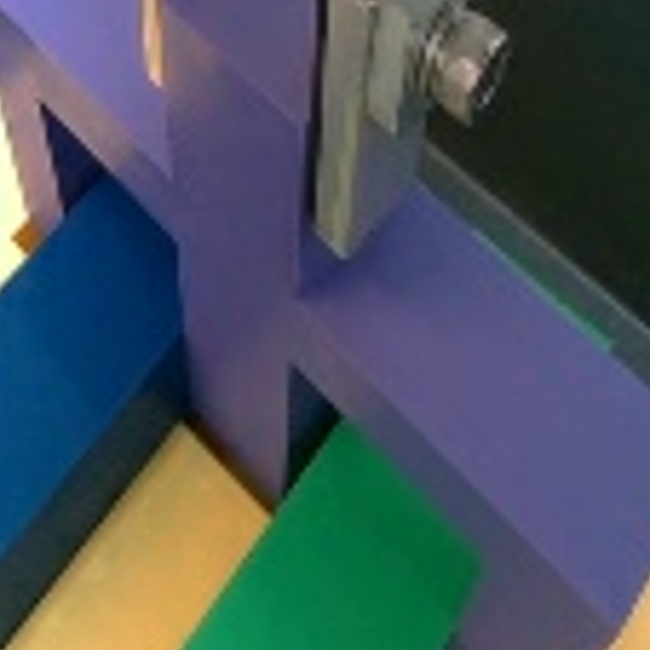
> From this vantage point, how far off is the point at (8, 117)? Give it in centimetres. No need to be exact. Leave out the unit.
22
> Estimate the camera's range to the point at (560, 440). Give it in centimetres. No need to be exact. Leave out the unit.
15
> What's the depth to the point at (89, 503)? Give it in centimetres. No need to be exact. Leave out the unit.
19
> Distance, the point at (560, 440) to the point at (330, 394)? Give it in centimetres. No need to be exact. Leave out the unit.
4
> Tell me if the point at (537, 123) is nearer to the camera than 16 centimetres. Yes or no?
No.
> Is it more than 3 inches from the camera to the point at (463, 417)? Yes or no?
Yes.
